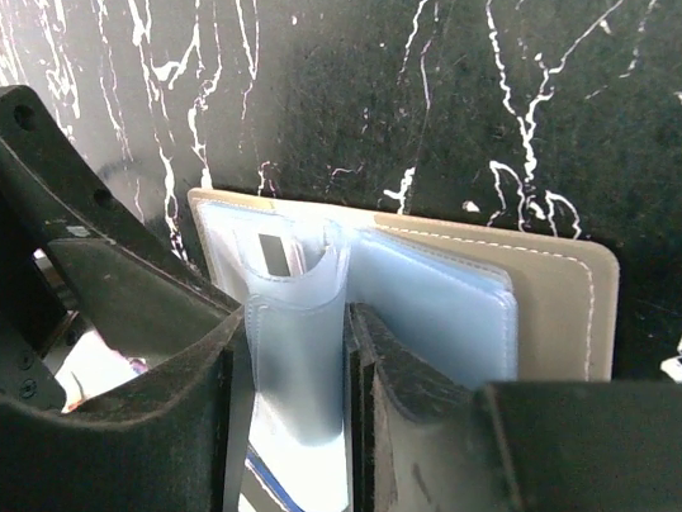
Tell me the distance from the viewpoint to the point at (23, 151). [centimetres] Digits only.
13.9
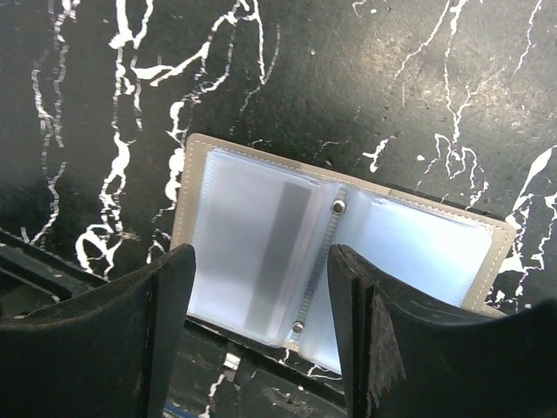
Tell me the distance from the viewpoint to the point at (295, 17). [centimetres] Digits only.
15.0
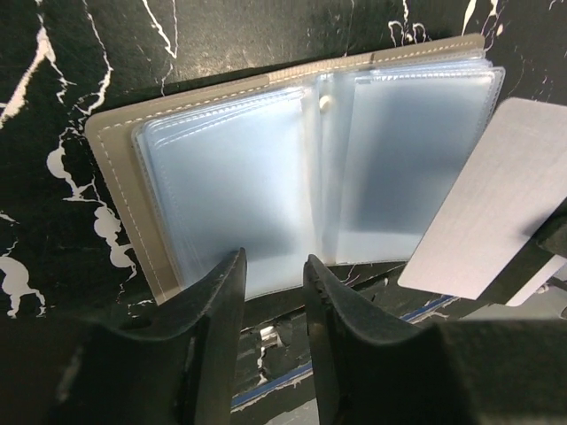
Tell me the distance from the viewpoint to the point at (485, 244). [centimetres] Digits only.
12.6
